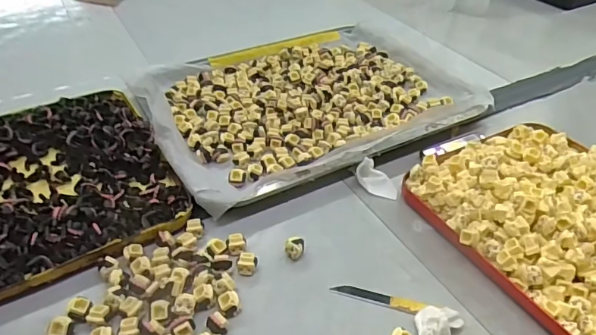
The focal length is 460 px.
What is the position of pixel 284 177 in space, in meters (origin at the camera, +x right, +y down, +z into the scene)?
(-0.012, 0.009, 0.414)

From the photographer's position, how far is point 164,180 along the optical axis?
0.43m

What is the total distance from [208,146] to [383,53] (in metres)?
0.30

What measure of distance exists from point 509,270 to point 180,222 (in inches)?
10.34

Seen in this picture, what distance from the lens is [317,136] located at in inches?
18.97

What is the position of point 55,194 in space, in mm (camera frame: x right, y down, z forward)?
(-215, 24, 408)

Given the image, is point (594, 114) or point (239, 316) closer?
point (239, 316)

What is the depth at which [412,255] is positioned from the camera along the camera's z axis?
37.9 centimetres

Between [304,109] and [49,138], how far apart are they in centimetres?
26.4

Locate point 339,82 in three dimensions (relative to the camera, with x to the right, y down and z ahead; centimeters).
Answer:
(4.9, -10.2, 54.9)

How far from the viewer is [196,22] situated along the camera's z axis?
2.504 ft

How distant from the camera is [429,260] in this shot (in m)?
0.38

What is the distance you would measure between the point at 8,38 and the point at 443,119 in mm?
619

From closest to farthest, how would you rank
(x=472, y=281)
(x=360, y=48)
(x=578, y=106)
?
(x=472, y=281) < (x=360, y=48) < (x=578, y=106)

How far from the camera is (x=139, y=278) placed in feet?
1.11

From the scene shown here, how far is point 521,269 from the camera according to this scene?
0.34m

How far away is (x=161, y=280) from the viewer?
1.073 ft

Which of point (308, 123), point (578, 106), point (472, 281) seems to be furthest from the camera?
point (578, 106)

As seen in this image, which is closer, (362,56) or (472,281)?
(472,281)

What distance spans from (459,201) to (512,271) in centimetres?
6.7

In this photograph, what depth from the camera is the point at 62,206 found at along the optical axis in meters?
0.39

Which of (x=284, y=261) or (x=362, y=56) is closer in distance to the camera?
(x=284, y=261)

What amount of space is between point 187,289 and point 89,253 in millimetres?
82
